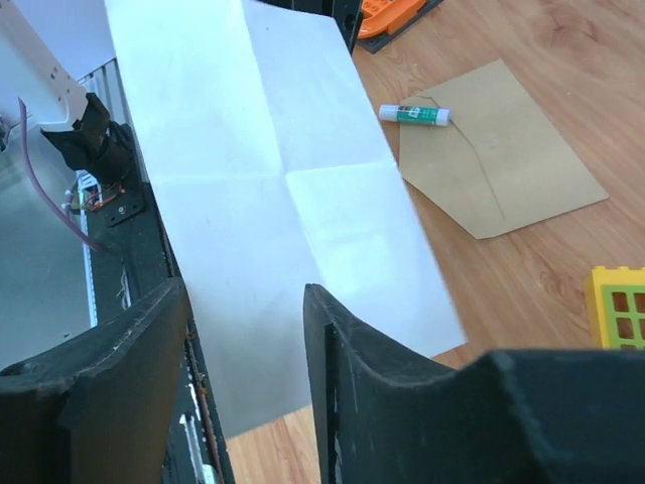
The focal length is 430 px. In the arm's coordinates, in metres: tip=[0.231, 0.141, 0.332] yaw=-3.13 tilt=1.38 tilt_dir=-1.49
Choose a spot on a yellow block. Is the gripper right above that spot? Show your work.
Yellow block: pixel (644, 307)
Going straight down, the gripper lands at: (261, 308)
Gap right in the image: about 0.232 m
Gap up in the image: about 0.059 m
Image right, in the arm's axes = (cos(yaw), sin(yaw)) = (cos(-3.13), sin(-3.13)) = (-1.000, -0.012)
Image up, in the arm's axes = (-sin(yaw), cos(yaw)) = (0.012, -1.000)
Move = gap right * image right + gap up * image up = 0.232 * (-1.000, -0.012) + 0.059 * (0.012, -1.000) = (-0.231, -0.062) m
Goal = tip + move = (0.231, 0.141) + (-0.231, -0.062) = (0.000, 0.079) m
Distance to move = sqrt((-0.231)^2 + (-0.062)^2) = 0.239 m
Lined up (within 0.02 m)? 0.239 >= 0.02, so no
